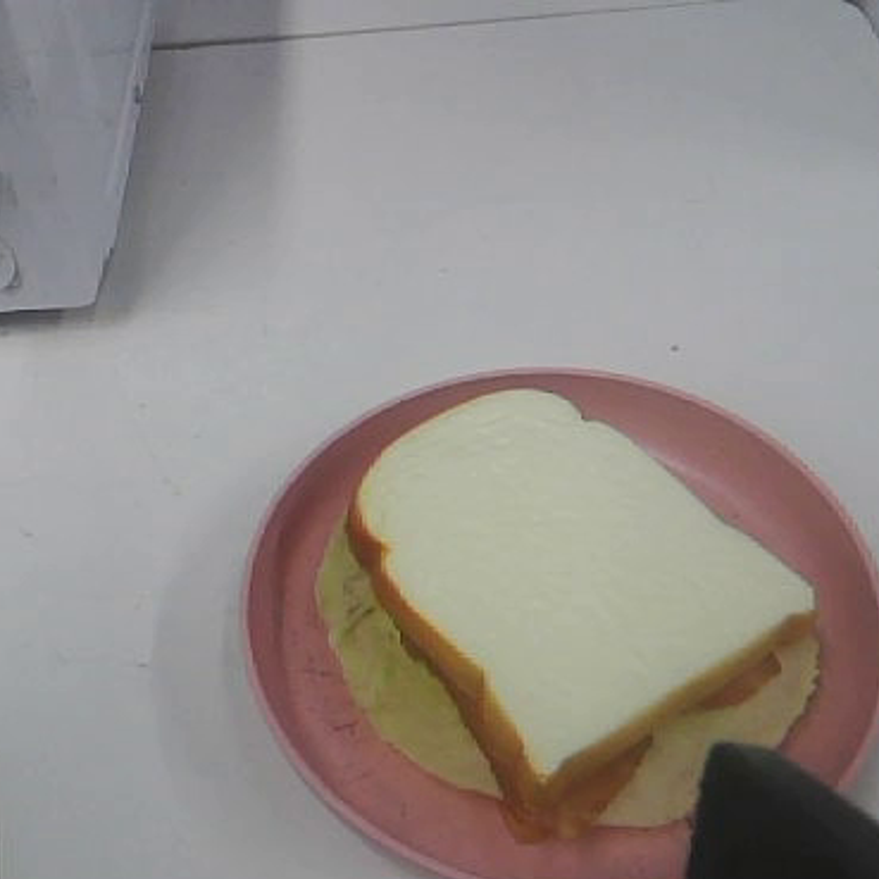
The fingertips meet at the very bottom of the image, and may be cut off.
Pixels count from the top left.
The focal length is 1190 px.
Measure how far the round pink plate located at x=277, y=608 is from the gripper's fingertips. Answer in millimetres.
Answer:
298 millimetres
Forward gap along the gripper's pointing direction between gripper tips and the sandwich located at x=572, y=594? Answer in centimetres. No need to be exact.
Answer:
23 centimetres
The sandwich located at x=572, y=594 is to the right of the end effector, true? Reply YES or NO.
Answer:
YES
